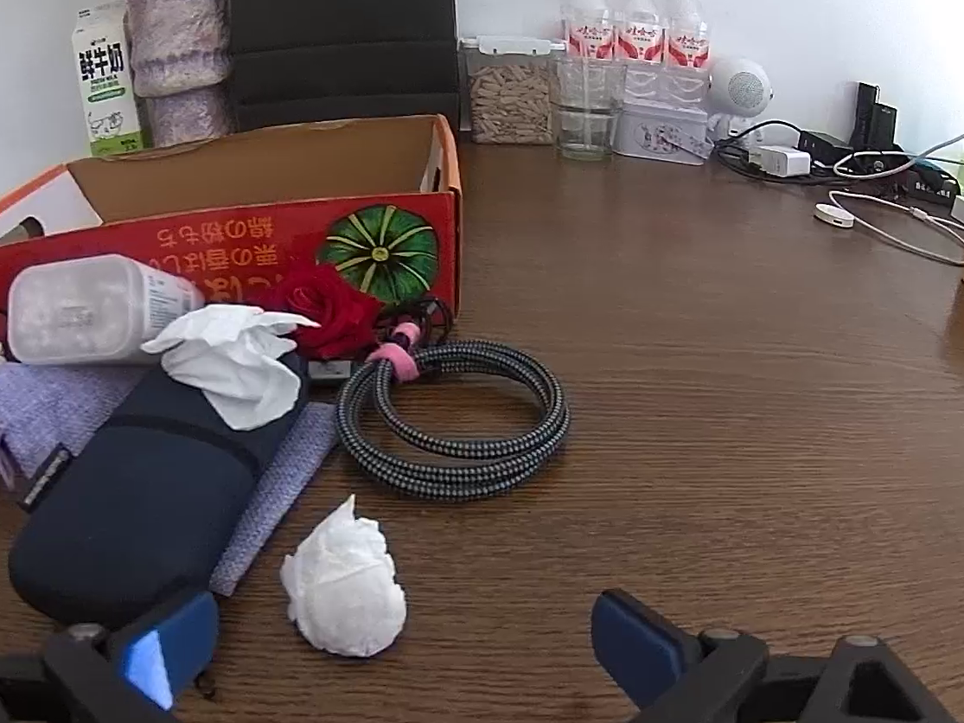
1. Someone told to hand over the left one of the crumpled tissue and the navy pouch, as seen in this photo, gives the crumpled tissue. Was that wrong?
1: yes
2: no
1
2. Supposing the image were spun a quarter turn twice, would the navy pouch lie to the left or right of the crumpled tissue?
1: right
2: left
1
